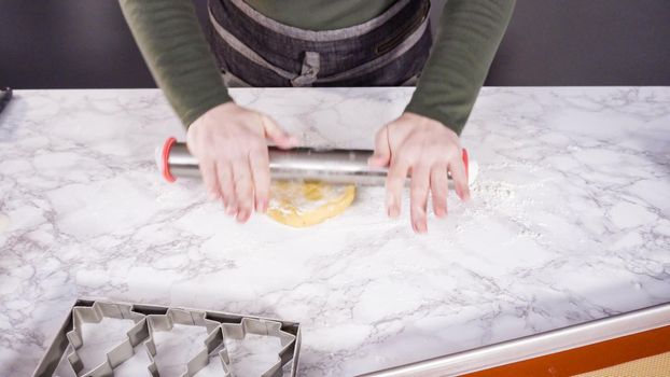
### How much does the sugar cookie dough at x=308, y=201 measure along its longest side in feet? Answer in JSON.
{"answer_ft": 0.4}

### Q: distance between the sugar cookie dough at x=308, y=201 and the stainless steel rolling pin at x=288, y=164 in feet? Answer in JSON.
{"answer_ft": 0.2}

